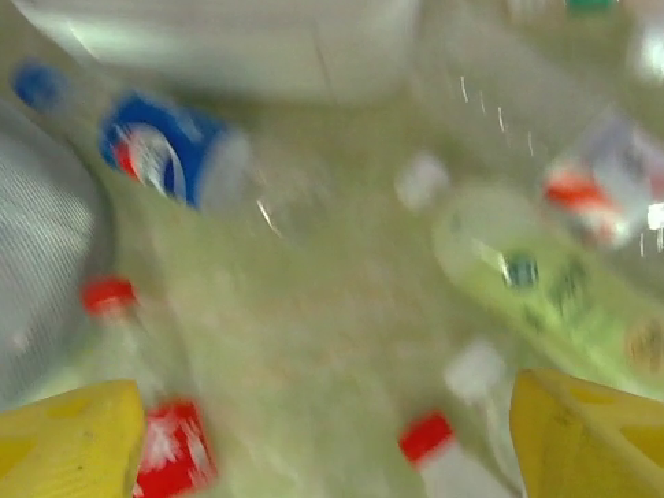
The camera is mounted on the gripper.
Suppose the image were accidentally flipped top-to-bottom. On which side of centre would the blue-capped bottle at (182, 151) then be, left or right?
left
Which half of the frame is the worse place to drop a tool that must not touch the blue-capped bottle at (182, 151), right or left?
left
